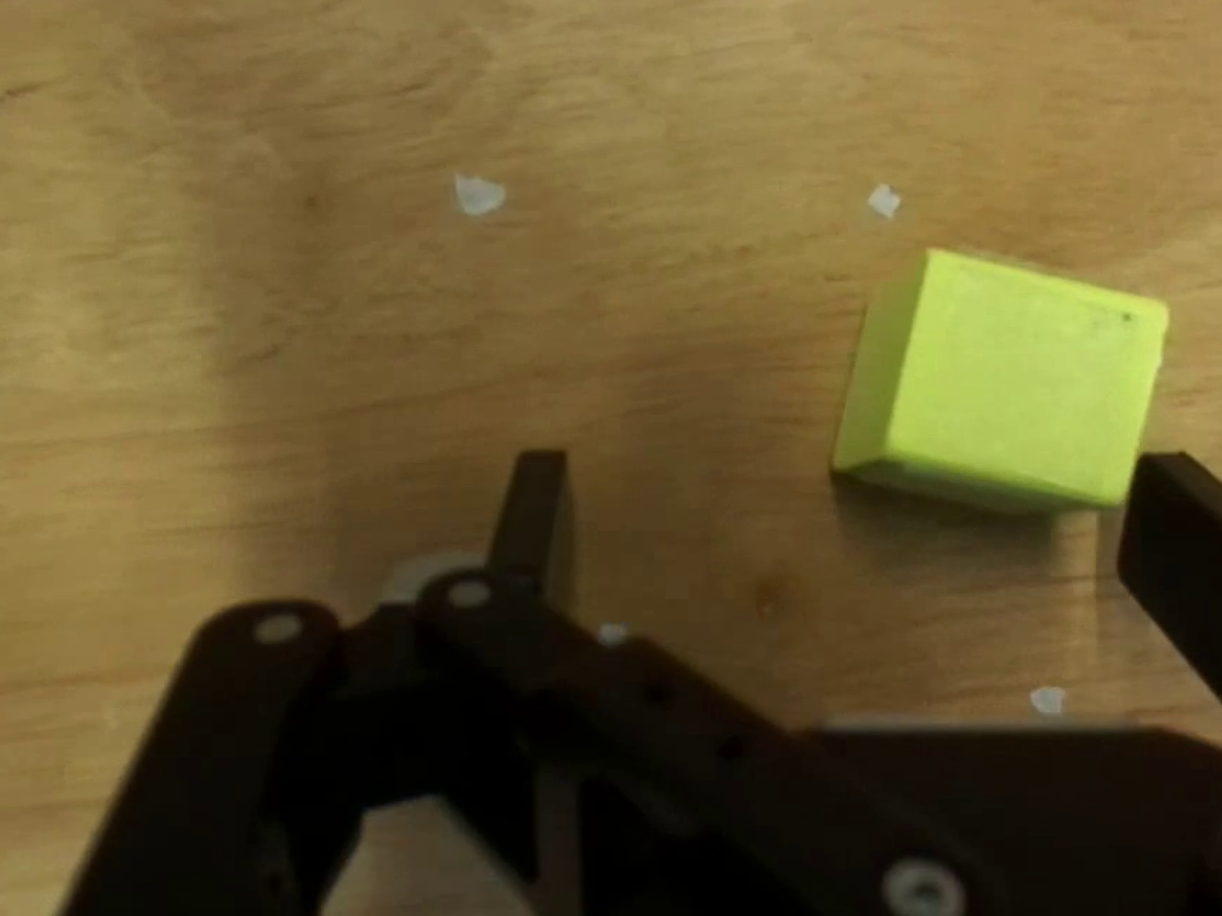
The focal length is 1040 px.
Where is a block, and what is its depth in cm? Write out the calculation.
Location: (1020, 385)
Edge pixels: (856, 354), (1145, 423)
Apparent size = √((1145 − 856)² + (423 − 354)²) = 297 px
Physical size ≈ 4.3 cm
Distance from the camera = focal length × physical size / apparent size = 1040 × 4.3 / 297 = 15.1 cm
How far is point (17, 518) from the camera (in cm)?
16.7
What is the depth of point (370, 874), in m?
0.174
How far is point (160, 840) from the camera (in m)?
0.080
